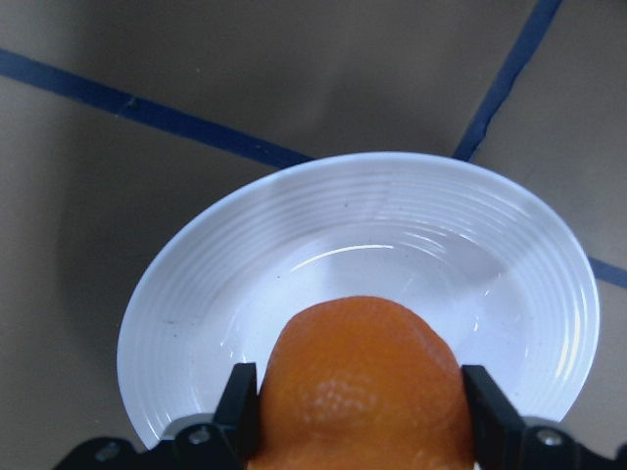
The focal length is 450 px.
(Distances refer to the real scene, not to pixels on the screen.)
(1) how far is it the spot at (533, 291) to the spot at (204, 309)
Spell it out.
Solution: Fifteen centimetres
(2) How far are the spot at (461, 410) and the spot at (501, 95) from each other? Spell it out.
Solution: Thirteen centimetres
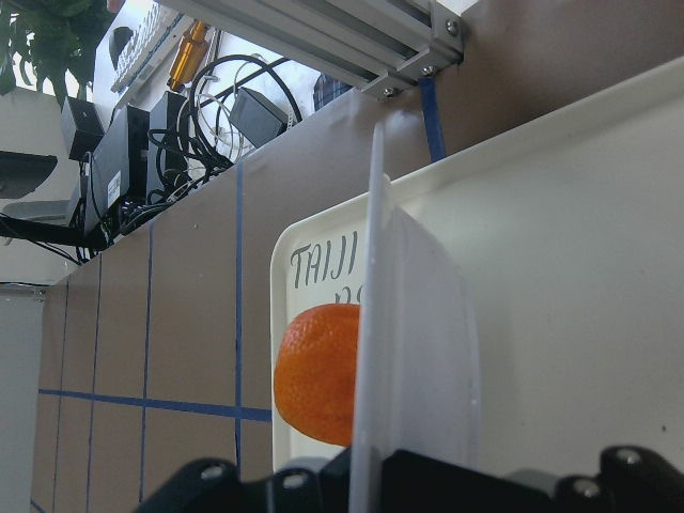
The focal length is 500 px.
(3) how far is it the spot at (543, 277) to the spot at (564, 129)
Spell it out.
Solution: Seven centimetres
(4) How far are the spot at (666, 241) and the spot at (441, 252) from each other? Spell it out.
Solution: Nine centimetres
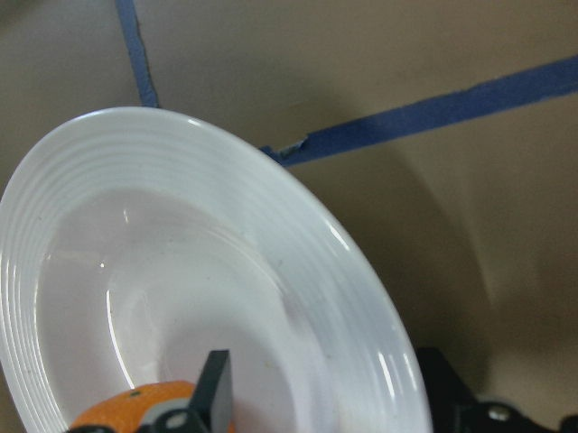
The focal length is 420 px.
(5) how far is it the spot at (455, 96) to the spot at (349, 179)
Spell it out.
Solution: Four centimetres
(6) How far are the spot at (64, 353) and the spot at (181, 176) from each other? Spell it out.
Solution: Fourteen centimetres
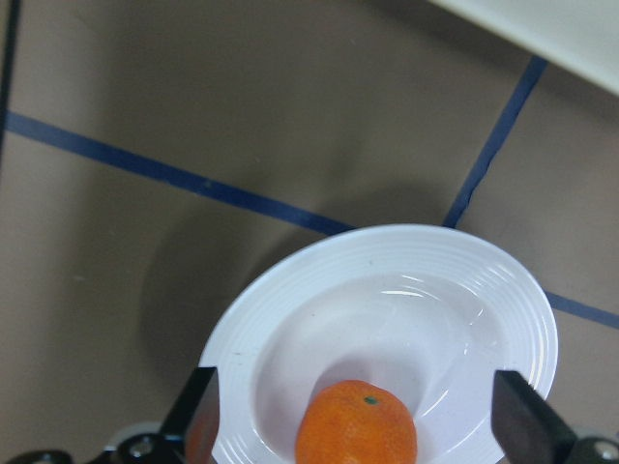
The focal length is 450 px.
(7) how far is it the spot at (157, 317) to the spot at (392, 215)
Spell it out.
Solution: Sixteen centimetres
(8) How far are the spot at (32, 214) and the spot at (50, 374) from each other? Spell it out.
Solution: Eleven centimetres
